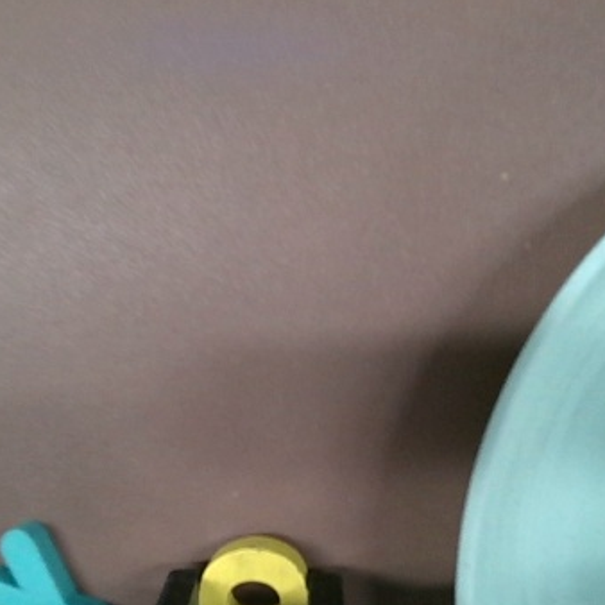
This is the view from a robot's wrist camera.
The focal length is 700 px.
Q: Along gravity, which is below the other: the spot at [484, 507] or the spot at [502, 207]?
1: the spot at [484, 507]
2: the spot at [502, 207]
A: 2
